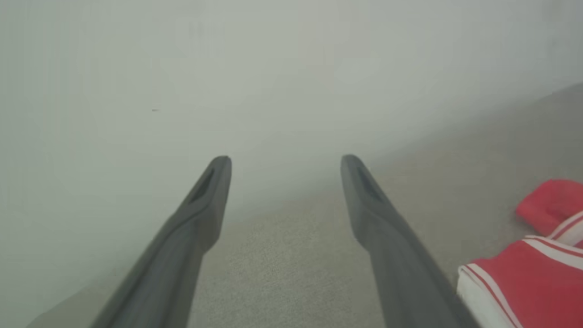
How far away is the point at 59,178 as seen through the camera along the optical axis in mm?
439

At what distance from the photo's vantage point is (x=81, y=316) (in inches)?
13.47

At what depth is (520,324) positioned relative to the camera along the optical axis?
7.94 inches

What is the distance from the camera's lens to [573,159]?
337mm

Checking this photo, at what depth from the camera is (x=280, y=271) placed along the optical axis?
318mm

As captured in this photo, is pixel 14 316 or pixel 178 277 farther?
pixel 14 316

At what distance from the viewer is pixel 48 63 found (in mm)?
361

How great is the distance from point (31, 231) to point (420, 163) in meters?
0.651

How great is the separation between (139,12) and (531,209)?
52.8 cm

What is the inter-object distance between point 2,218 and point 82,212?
0.120 metres

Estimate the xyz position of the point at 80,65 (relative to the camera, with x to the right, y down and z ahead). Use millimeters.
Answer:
(-294, -138, 373)

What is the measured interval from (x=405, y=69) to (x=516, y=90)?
0.327m

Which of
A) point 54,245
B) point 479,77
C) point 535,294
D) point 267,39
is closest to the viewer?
point 535,294

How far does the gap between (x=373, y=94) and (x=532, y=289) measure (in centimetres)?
38.5

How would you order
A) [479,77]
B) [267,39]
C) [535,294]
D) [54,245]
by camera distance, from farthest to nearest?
[479,77] → [54,245] → [267,39] → [535,294]

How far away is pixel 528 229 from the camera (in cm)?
27.6

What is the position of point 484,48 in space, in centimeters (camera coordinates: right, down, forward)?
(39.8, -23.8, 53.9)

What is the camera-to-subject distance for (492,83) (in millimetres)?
589

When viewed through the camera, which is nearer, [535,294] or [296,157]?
[535,294]

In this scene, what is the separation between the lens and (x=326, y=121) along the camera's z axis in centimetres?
52.0

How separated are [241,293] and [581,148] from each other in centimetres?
47.4

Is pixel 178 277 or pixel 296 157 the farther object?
pixel 296 157

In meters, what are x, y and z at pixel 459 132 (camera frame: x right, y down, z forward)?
(0.389, -0.074, 0.628)
